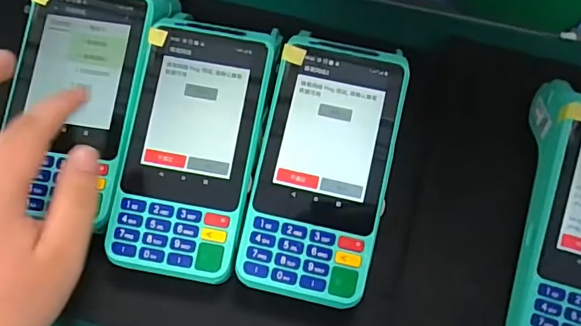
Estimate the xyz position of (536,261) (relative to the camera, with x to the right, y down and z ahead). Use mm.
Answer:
(136, 54, 262)

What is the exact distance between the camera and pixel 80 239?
8.75 inches

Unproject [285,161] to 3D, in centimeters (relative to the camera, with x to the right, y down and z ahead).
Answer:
(-0.3, -0.1, 27.1)

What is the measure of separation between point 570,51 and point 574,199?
7.01 inches

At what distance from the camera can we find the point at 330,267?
25.9 centimetres

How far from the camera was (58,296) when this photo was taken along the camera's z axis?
0.221m

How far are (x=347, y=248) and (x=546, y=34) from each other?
10.42 inches

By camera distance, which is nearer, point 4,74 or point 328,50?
point 4,74

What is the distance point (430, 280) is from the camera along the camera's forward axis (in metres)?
0.288

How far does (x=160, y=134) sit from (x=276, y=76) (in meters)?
0.075

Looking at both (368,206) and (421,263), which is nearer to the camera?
(368,206)

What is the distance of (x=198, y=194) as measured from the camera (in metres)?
0.271

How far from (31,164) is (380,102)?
0.600ft

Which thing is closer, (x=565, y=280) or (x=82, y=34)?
(x=565, y=280)

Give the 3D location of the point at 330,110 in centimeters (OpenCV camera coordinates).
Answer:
(2.3, -3.1, 27.5)

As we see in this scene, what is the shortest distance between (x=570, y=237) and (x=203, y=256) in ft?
0.668

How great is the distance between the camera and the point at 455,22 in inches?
15.54

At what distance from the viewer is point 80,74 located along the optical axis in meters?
0.284

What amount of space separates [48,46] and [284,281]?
197 millimetres

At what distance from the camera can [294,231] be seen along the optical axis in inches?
10.34

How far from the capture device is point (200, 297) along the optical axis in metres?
0.283
